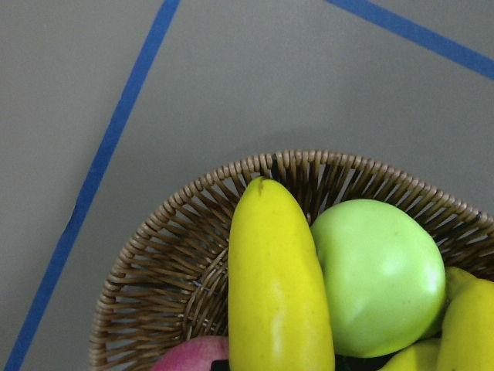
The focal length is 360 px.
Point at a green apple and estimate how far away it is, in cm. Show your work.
Pixel: (378, 273)
Edges: (368, 200), (397, 350)
Size in pixels = √((397 − 368)² + (350 − 200)²) = 153 px
Physical size ≈ 6.5 cm
Depth = focal length × physical size ÷ size in pixels = 360 × 6.5 ÷ 153 = 15.3 cm
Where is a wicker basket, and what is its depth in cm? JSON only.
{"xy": [154, 263], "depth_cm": 20.3}
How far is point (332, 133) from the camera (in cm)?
22.1
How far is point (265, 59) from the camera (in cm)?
22.1
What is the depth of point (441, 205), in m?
0.181
